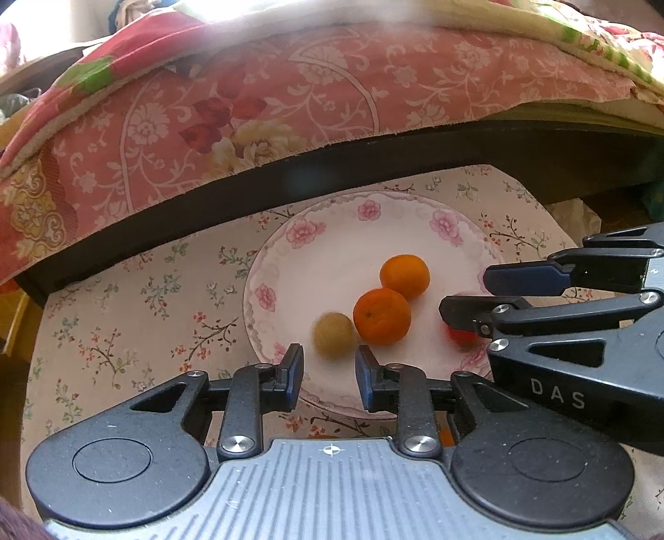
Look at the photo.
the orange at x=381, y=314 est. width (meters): 0.036
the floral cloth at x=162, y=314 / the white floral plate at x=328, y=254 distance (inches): 6.1
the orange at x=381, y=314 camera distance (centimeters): 18.3
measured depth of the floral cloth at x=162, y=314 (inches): 9.6
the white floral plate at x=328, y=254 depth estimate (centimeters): 24.9
